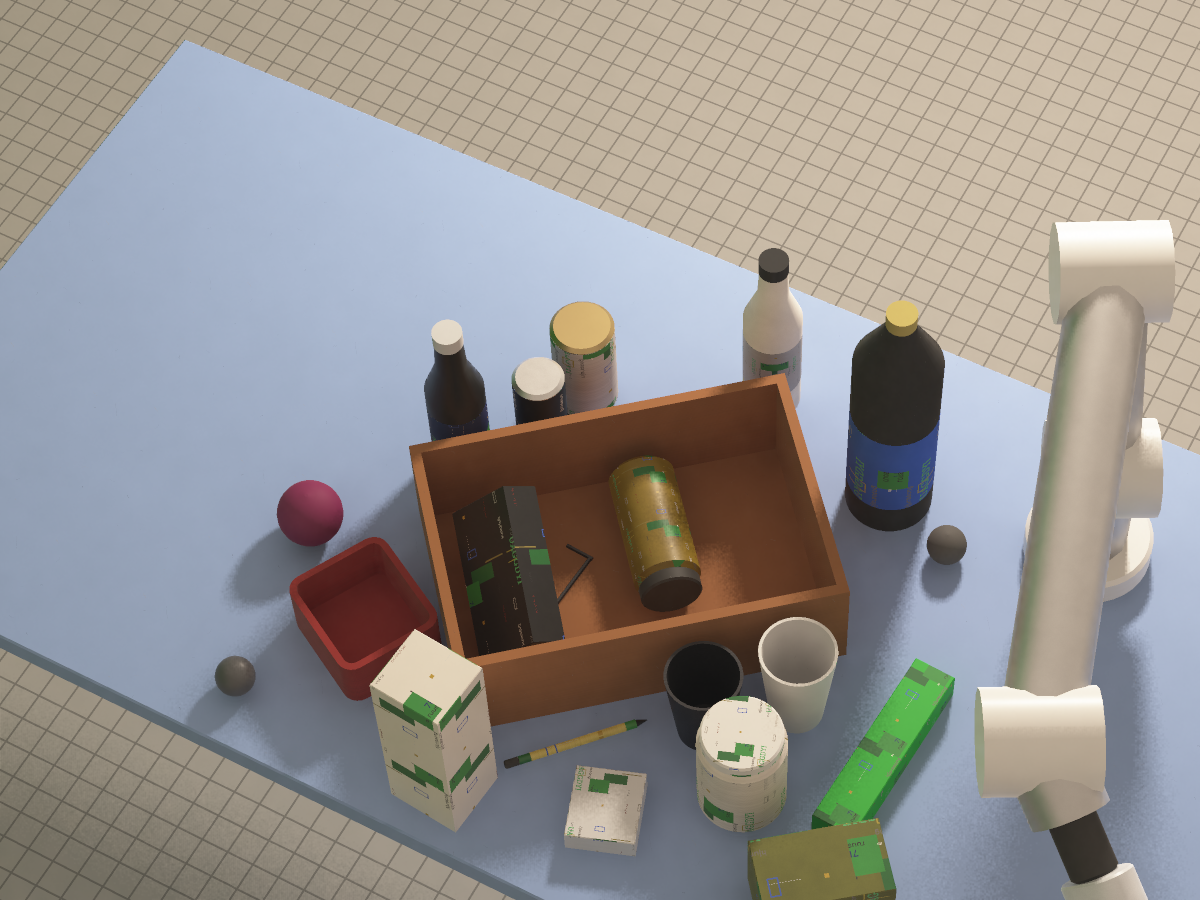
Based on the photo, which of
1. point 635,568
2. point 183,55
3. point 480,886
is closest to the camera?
point 635,568

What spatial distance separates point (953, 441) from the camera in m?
3.148

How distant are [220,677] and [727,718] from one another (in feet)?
1.672

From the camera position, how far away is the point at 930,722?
2.948 metres

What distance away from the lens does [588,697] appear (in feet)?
9.767

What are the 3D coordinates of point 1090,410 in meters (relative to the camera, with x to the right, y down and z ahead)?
(0.440, -0.035, 2.762)

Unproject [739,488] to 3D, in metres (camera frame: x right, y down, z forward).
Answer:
(0.142, 0.039, 3.122)

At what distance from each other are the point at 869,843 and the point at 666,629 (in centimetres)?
27.9

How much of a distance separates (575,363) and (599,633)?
1.071ft

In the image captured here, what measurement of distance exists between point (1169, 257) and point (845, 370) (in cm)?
48.7

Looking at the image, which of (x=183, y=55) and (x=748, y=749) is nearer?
(x=748, y=749)

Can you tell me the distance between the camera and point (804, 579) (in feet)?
10.039

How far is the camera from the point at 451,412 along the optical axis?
3.024 meters

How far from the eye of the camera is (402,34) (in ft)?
14.639

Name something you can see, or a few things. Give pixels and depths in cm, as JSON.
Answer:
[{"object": "hex key", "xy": [578, 573], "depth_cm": 306.9}, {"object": "jar", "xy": [741, 764], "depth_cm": 281.1}]

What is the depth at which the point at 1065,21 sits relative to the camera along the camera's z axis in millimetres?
4429

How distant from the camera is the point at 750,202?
14.001 feet

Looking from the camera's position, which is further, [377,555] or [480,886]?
[480,886]
